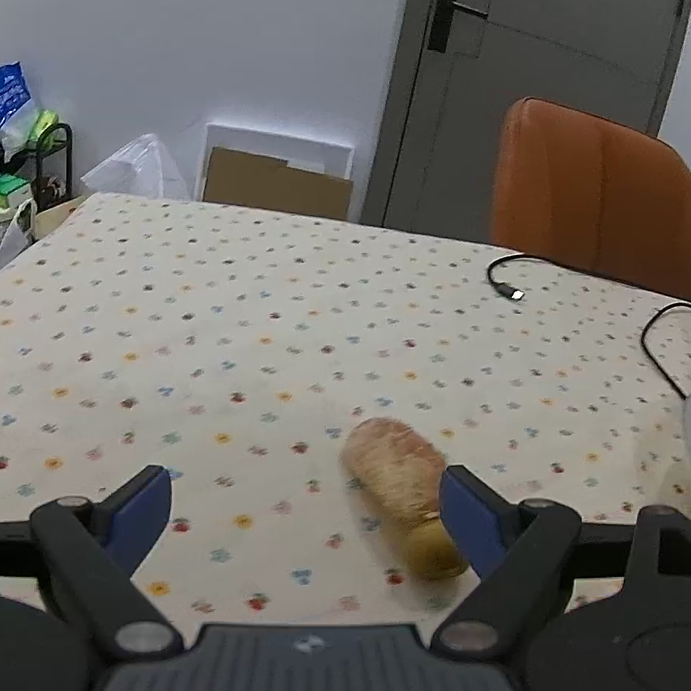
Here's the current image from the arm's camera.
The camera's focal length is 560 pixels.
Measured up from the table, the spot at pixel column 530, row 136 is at 106 mm.
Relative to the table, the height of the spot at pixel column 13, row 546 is 99 mm.
